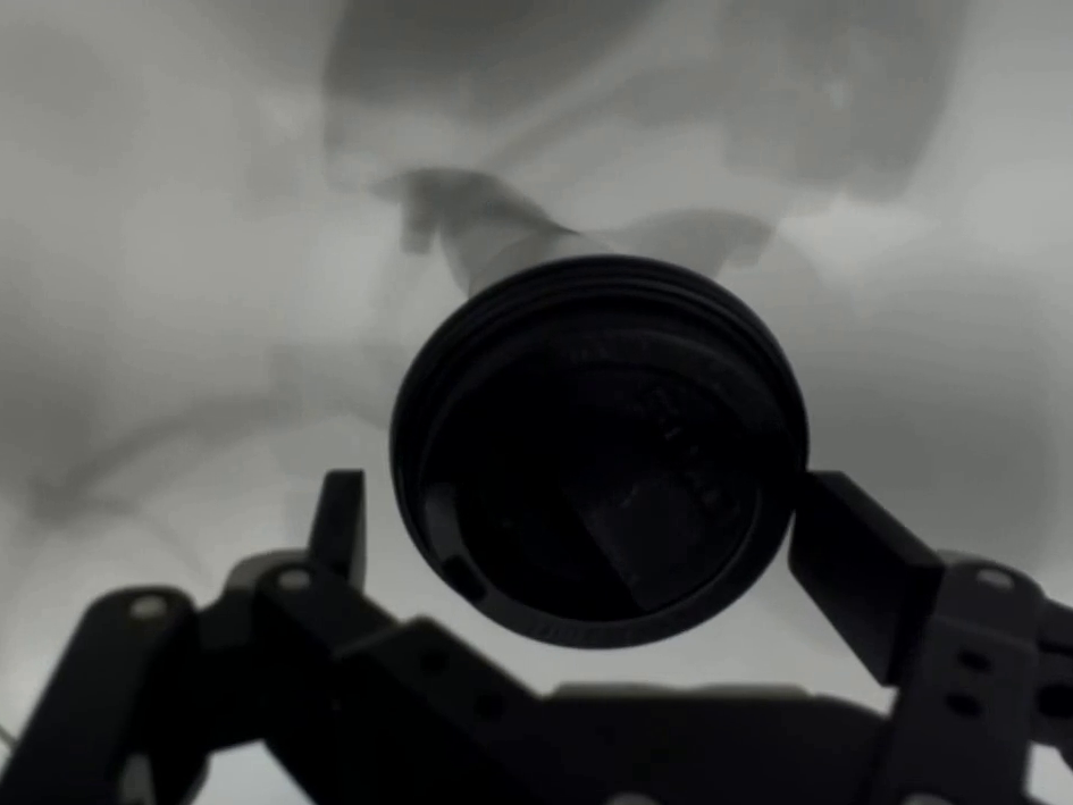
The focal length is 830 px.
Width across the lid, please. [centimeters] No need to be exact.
8 centimetres
